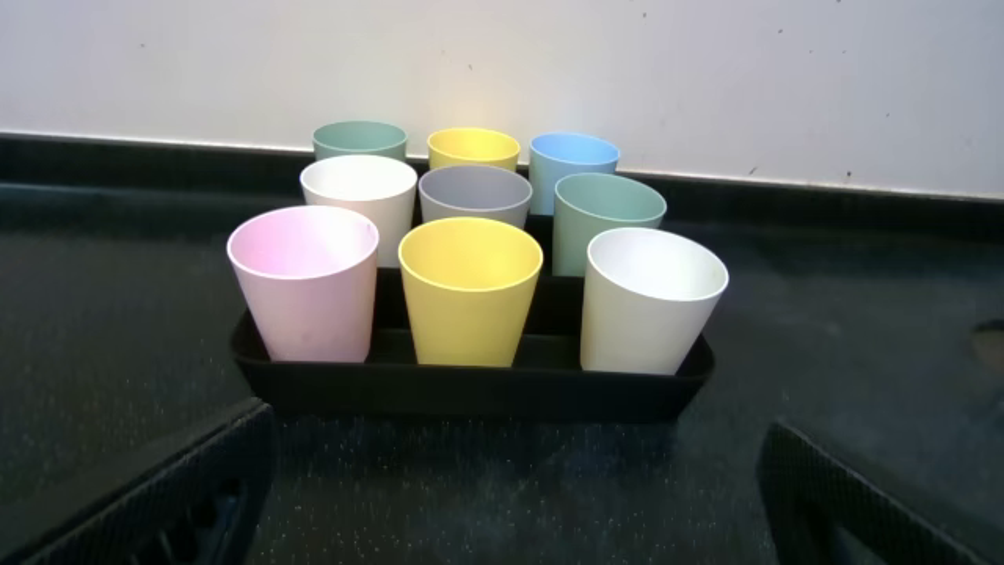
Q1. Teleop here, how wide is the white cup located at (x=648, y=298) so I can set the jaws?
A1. 0.064 m, roughly.

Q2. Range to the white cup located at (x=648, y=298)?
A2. 0.243 m from the camera.

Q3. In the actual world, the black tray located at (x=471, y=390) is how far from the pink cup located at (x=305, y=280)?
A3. Just about 0.101 m.

